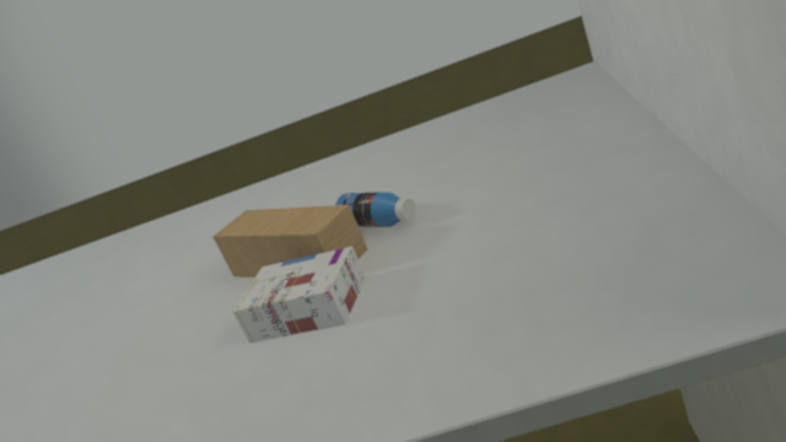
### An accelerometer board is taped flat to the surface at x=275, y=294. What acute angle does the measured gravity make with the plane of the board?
about 90°

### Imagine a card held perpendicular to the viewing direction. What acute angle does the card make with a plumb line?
about 23°

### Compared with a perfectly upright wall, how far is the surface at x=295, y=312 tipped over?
about 0°

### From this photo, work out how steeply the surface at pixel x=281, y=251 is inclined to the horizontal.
about 90°

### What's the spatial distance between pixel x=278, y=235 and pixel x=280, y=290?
about 5 inches

